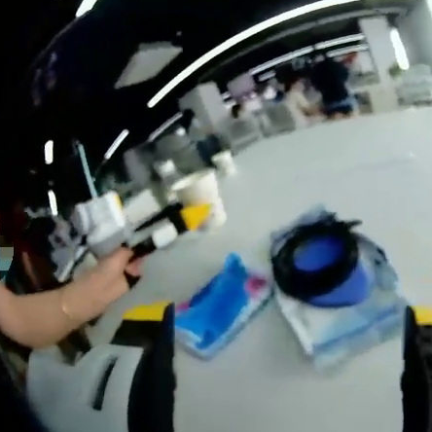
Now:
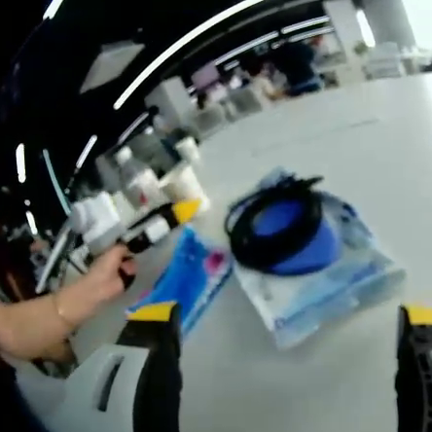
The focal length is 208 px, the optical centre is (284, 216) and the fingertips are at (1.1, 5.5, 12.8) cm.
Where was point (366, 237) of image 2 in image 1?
[393, 281]
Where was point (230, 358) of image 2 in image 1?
[265, 374]
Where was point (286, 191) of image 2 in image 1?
[327, 229]
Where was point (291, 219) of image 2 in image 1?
[330, 258]
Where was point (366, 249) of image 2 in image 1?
[392, 291]
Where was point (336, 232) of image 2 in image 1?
[369, 273]
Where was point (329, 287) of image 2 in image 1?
[359, 321]
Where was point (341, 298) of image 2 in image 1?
[369, 332]
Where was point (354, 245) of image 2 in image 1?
[383, 286]
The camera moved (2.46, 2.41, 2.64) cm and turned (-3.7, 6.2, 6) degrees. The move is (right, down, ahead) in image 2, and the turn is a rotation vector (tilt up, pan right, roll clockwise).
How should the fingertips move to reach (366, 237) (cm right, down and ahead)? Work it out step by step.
In image 1: (393, 281)
Lens distortion: too large to triangulate
Depth by eye ≈ 16.7 cm
Right of the camera ≈ 7.0 cm
Down from the camera ≈ 1.8 cm
From the fingertips = (right, down, depth) − fingertips = (7.0, 1.8, 16.7) − (1.1, 5.5, 12.8) = (5.9, -3.7, 3.9) cm
Between the fingers? no
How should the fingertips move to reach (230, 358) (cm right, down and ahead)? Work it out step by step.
In image 1: (265, 374)
Lens distortion: too large to triangulate
Depth by eye ≈ 13.7 cm
Right of the camera ≈ -4.5 cm
Down from the camera ≈ 11.7 cm
From the fingertips = (right, down, depth) − fingertips = (-4.5, 11.7, 13.7) − (1.1, 5.5, 12.8) = (-5.6, 6.2, 0.9) cm
Between the fingers? no
